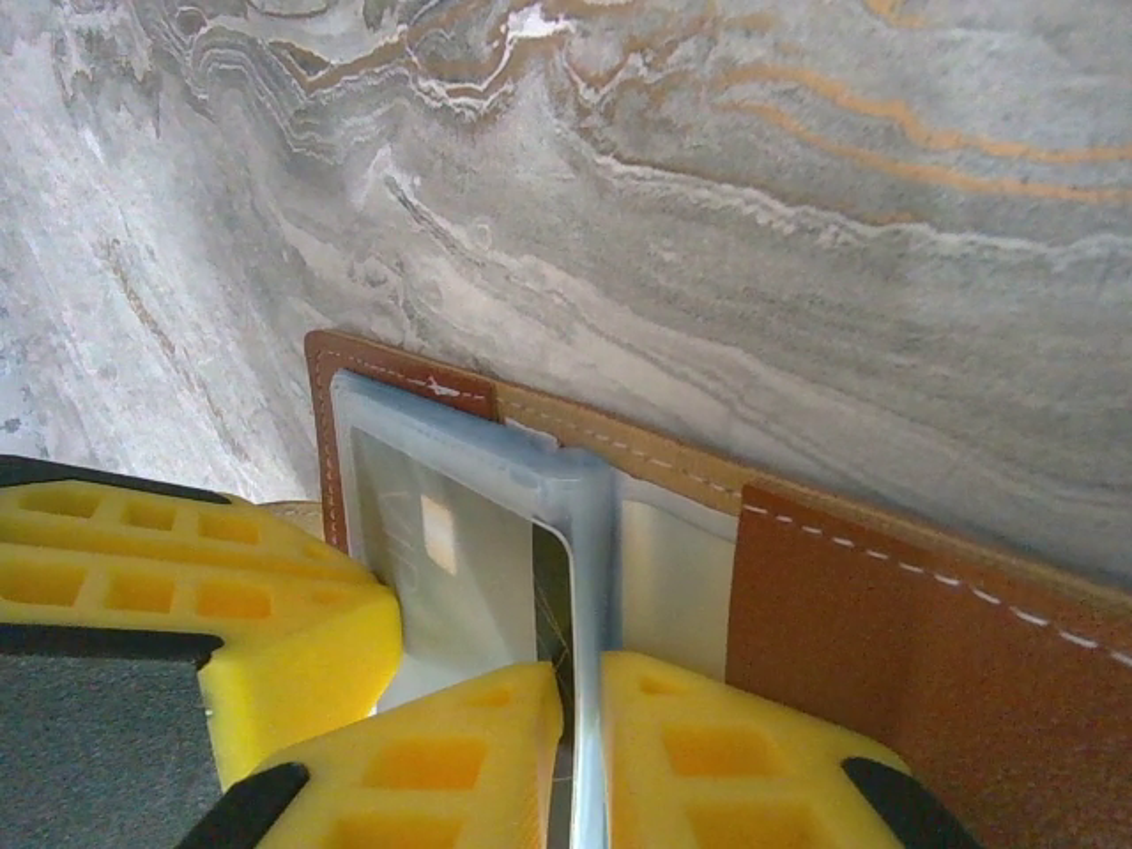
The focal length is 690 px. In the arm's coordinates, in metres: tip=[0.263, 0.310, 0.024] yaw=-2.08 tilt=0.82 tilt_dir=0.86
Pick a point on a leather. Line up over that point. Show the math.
Leather: at (867, 619)
Spot straight below the gripper: (576, 686)
Gap right in the picture ≈ 0.034 m
Gap up in the picture ≈ 0.023 m
Picture right, in the arm's axes = (cos(yaw), sin(yaw)) = (cos(-2.08), sin(-2.08)) = (-0.487, -0.873)
Picture up, in the arm's axes = (-sin(yaw), cos(yaw)) = (0.873, -0.487)
Move = gap right × picture right + gap up × picture up = 0.034 × (-0.487, -0.873) + 0.023 × (0.873, -0.487) = (0.004, -0.041) m
New position = tip + move = (0.263, 0.310) + (0.004, -0.041) = (0.267, 0.269) m
Distance to move = √(0.004² + (-0.041)²) = 0.041 m
Lined up to begin with (within 0.02 m)? 0.041 ≥ 0.02, so no
